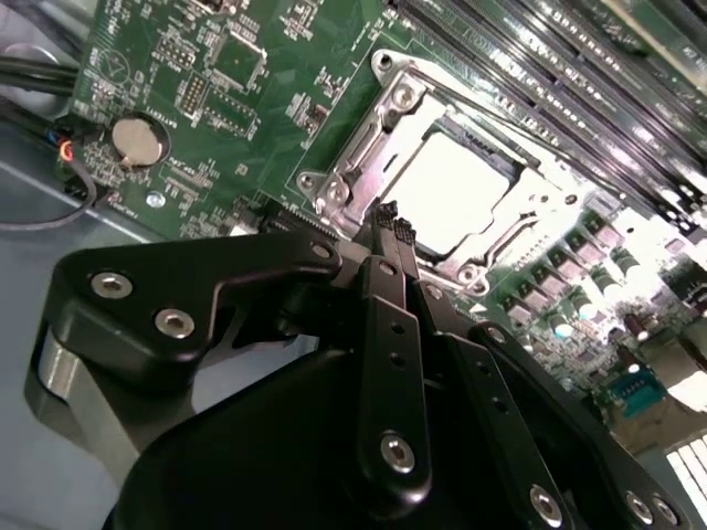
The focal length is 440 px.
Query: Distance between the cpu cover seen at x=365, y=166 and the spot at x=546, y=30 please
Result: 77 millimeters
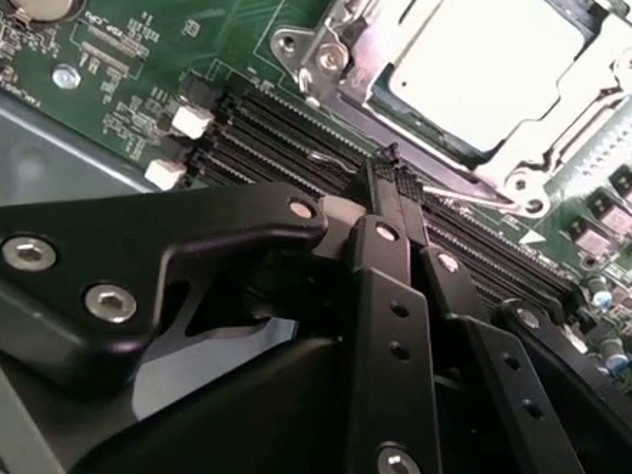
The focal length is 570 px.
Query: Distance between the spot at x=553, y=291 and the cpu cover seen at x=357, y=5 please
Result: 120 millimeters
